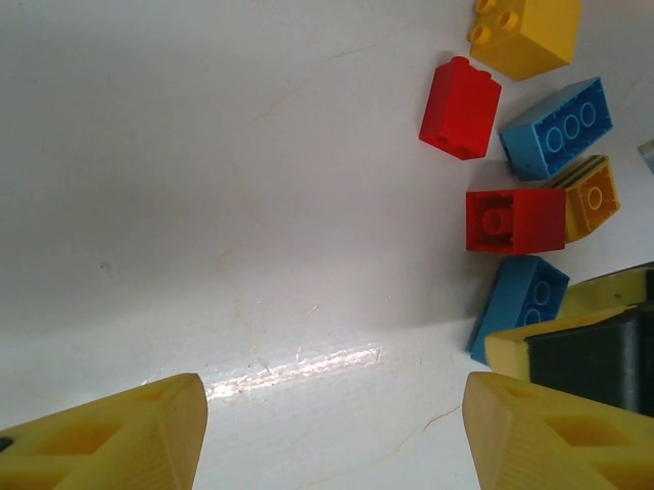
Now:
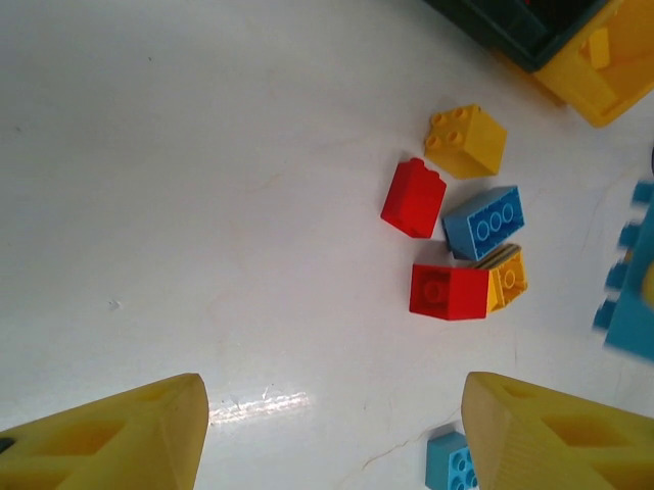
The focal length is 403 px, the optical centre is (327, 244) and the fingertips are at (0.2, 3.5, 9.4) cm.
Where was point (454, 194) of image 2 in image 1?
[513, 100]
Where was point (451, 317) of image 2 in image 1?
[517, 252]
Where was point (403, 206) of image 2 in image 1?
[446, 121]
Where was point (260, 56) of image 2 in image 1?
out of view
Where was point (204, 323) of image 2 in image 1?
[215, 281]
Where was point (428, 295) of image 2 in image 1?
[488, 227]
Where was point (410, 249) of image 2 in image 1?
[461, 174]
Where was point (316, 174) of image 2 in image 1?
[330, 92]
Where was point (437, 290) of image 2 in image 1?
[498, 220]
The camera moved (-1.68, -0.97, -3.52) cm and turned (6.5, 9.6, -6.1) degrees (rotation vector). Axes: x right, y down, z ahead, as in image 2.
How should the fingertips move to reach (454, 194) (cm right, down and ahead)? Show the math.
In image 1: (513, 100)
Lens distortion: small
Corrected for the turn = (513, 100) rotated by (-6.5, -9.6, 6.1) degrees = (443, 172)
Parallax in y = 172 - 194 = -22 px
Pixels from centre = 172 - 244 = -72 px
Depth = (focal length * move down - pixels from centre * move ahead) / parallax = (403 * (-0.97) - (-72) * (-3.52)) / (-22) = (-390.91 - 253.44) / (-22) = -644.35 / (-22) = 29.3 cm
Right of the camera = (x - centre x) * depth / focal length = (454 - 327) * 29.3 / 403 = 9.2 cm
Down from the camera = (y - centre y) * depth / focal length = (194 - 244) * 29.3 / 403 = -3.6 cm
Offset = (right, down, depth) - fingertips = (9.2, -3.6, 29.3) - (0.2, 3.5, 9.4) = (9.0, -7.1, 19.9) cm
Between the fingers? no
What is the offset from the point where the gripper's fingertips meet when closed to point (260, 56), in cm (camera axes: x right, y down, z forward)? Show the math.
In image 1: out of view, so can't triangulate
Estimated depth ≈ 19.5 cm
Right of the camera = (x - centre x) * depth / focal length = (260 - 327) * 19.5 / 403 = -3.2 cm
Down from the camera = (y - centre y) * depth / focal length = (56 - 244) * 19.5 / 403 = -9.1 cm
Offset = (right, down, depth) - fingertips = (-3.2, -9.1, 19.5) - (0.2, 3.5, 9.4) = (-3.4, -12.6, 10.1) cm
Between the fingers? no
